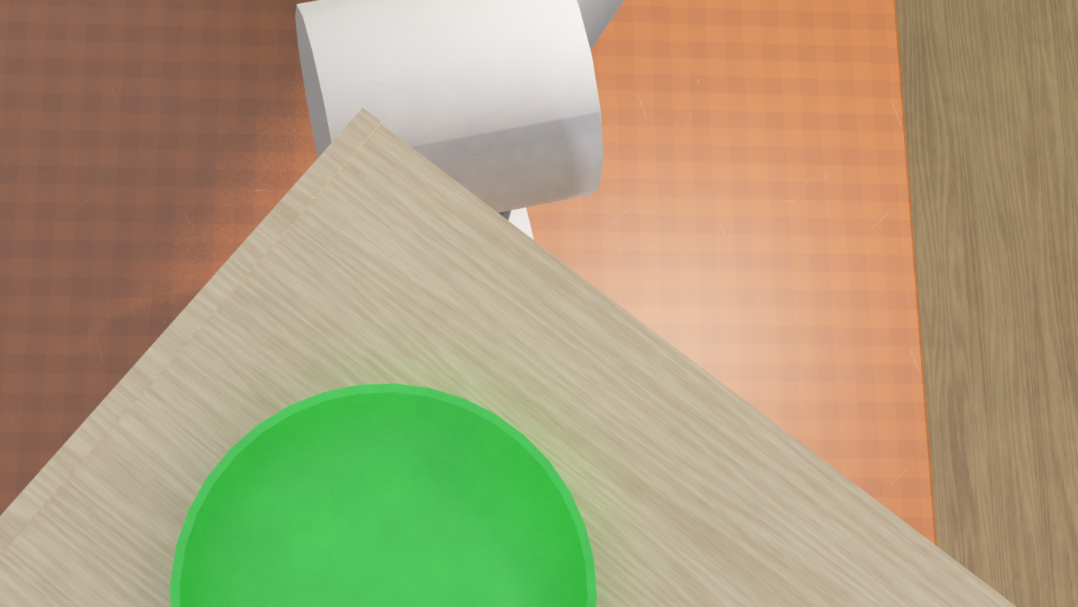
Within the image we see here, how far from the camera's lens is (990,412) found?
7.076 ft

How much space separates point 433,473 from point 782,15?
72.0 cm

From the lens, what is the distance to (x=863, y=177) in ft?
4.161

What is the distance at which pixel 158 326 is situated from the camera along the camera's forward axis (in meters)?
1.192

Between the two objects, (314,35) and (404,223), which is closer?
(404,223)

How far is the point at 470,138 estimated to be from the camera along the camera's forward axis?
0.814m

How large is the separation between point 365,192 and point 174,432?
0.108 meters

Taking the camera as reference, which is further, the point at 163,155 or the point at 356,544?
the point at 163,155

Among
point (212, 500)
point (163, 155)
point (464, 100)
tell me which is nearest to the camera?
point (212, 500)

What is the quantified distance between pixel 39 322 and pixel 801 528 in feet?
2.151

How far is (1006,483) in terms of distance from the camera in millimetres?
2134

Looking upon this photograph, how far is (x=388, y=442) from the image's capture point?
0.649 m

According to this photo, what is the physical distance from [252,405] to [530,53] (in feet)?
0.752

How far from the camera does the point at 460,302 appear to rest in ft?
2.222

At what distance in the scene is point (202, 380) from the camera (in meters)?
0.660

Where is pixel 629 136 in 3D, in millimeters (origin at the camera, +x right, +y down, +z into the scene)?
(59, -108, 1261)

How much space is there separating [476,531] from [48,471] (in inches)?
5.63

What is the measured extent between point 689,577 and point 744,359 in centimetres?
57.5

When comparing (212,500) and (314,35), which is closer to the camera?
(212,500)

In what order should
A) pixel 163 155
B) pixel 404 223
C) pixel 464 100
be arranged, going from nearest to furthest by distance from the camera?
pixel 404 223, pixel 464 100, pixel 163 155

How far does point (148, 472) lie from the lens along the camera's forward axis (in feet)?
2.129

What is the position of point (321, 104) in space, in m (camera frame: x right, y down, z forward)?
(-0.091, -0.083, 0.816)

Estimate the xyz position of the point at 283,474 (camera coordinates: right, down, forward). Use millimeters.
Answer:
(-84, 56, 641)
